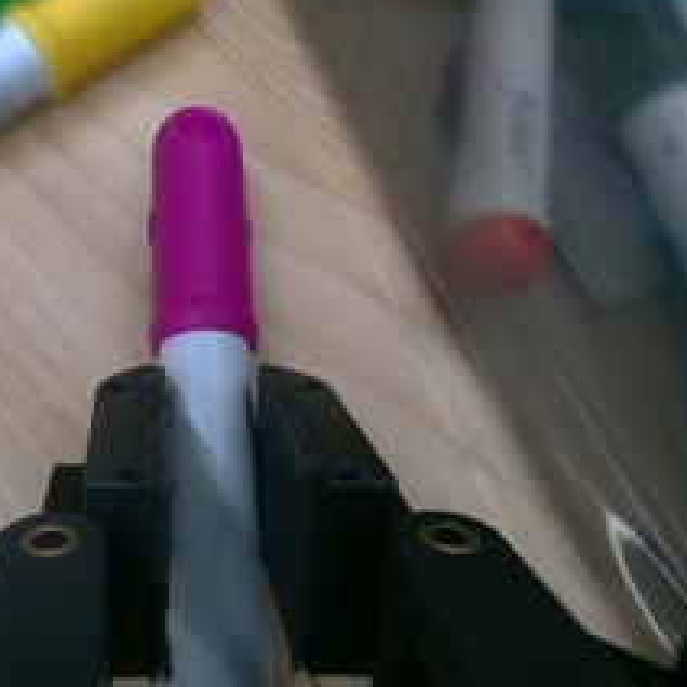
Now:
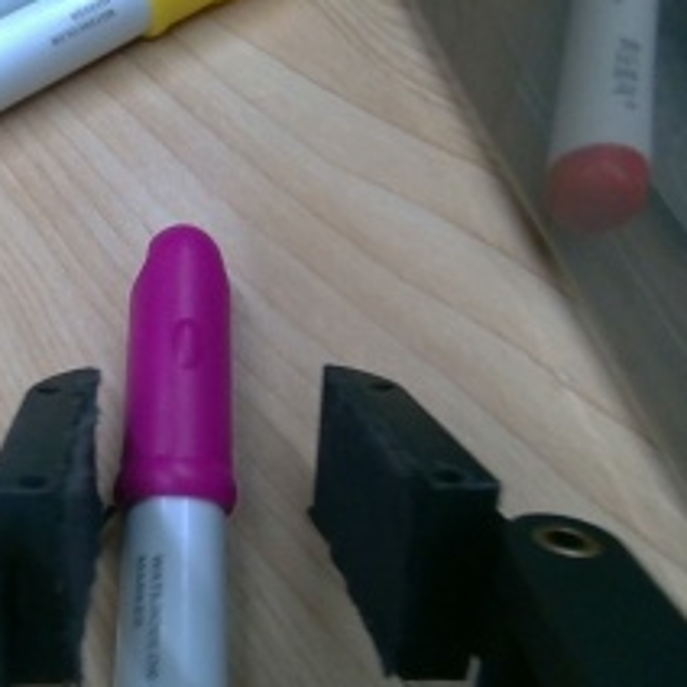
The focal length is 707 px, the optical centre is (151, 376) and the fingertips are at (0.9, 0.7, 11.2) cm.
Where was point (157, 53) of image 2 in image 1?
[57, 115]
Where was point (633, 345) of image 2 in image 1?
[534, 412]
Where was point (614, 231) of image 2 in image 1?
[513, 294]
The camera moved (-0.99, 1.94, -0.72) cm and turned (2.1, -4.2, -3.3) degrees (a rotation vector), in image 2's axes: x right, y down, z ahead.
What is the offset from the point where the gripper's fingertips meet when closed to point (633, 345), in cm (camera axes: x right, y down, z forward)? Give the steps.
In image 1: (534, 412)
Lens distortion: small
Corrected for the turn = (534, 412) rotated by (-2.1, 4.2, 3.3) degrees = (602, 465)
Shift in y = 465 - 345 = 120 px
Pixels from centre = 465 - 376 = 89 px
Depth = (focal length · move down - pixels from centre · move ahead) / shift = (707 · 1.94 - 89 · (-0.72)) / 120 = (1371.58 - (-64.08)) / 120 = 1435.66 / 120 = 12.0 cm
Right of the camera = (x - centre x) · depth / focal length = (633 - 151) · 12.0 / 707 = 8.2 cm
Down from the camera = (y - centre y) · depth / focal length = (345 - 376) · 12.0 / 707 = -0.5 cm
From the fingertips = (right, down, depth) - fingertips = (8.2, -0.5, 12.0) - (0.9, 0.7, 11.2) = (7.3, -1.2, 0.8) cm
Between the fingers? no
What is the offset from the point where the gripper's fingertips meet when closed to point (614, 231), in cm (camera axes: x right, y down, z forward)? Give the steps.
In image 1: (513, 294)
Lens distortion: small
Corrected for the turn = (513, 294) rotated by (-2.1, 4.2, 3.3) degrees = (583, 341)
Shift in y = 341 - 231 = 110 px
Pixels from centre = 341 - 376 = -35 px
Depth = (focal length · move down - pixels from centre · move ahead) / shift = (707 · 1.94 - (-35) · (-0.72)) / 110 = (1371.58 - 25.2) / 110 = 1346.38 / 110 = 12.2 cm
Right of the camera = (x - centre x) · depth / focal length = (614 - 151) · 12.2 / 707 = 8.0 cm
Down from the camera = (y - centre y) · depth / focal length = (231 - 376) · 12.2 / 707 = -2.5 cm
From the fingertips = (right, down, depth) - fingertips = (8.0, -2.5, 12.2) - (0.9, 0.7, 11.2) = (7.1, -3.2, 1.0) cm
Between the fingers? no
